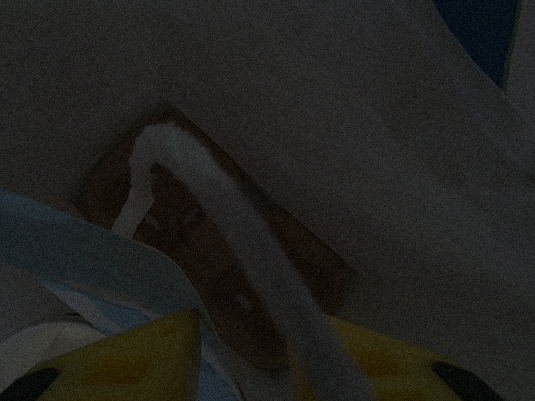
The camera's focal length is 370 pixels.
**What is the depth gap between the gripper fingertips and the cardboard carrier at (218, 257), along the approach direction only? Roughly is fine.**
roughly 18 cm

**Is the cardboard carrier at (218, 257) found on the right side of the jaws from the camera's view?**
no

